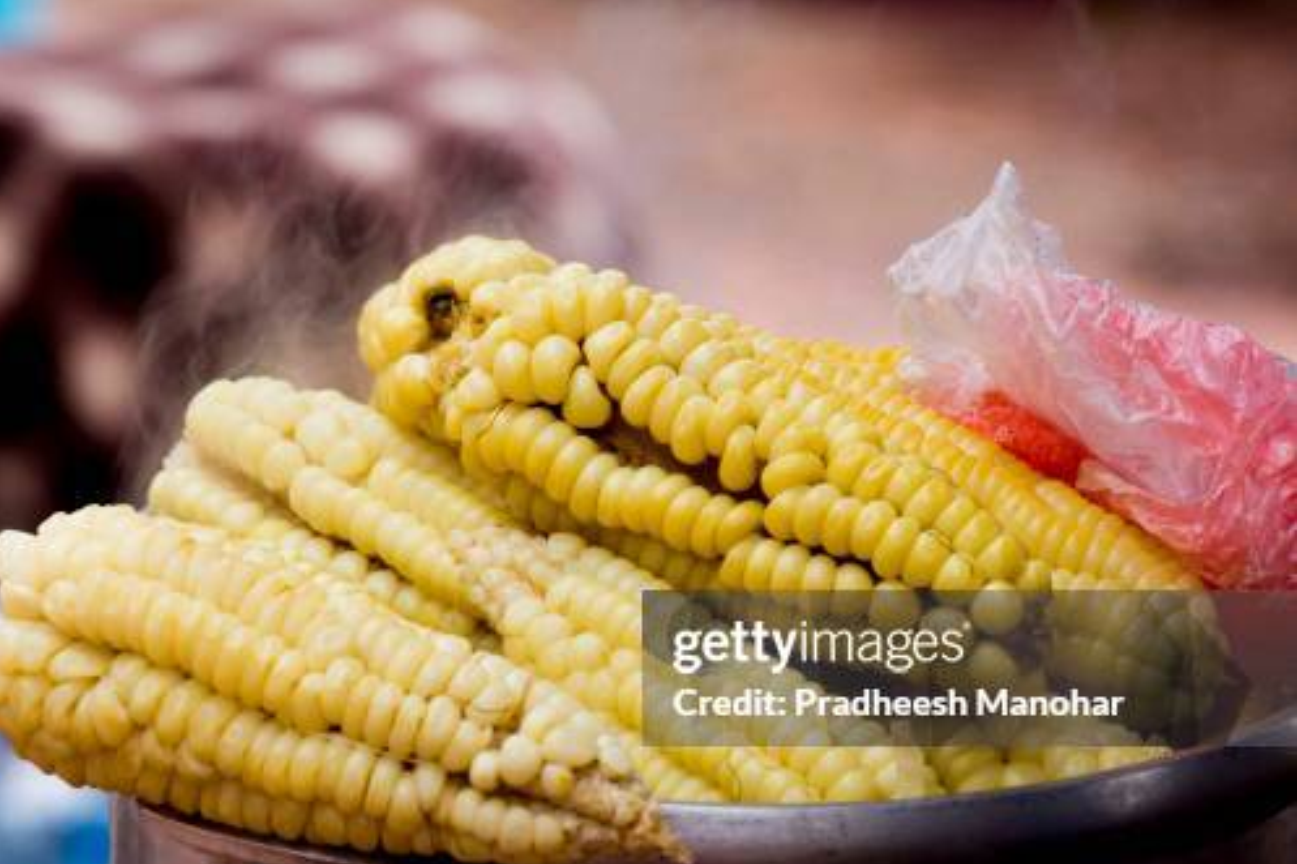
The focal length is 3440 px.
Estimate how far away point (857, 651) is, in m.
0.668
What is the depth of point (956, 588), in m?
0.659
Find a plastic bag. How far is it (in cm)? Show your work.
Pixel: (1110, 385)
Edge pixels: (917, 244), (1293, 525)
Size in the image = √((1293 − 917)² + (525 − 244)²) = 469 px
True size ≈ 9.6 cm
Distance = focal length × true size / size in the image = 3440 × 9.6 / 469 = 70.4 cm
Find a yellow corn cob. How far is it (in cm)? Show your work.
Pixel: (721, 421)
Edge pixels: (369, 311), (1183, 578)
Size in the image = √((1183 − 369)² + (578 − 311)²) = 857 px
True size ≈ 16.9 cm
Distance = focal length × true size / size in the image = 3440 × 16.9 / 857 = 67.8 cm
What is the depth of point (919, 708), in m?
0.663
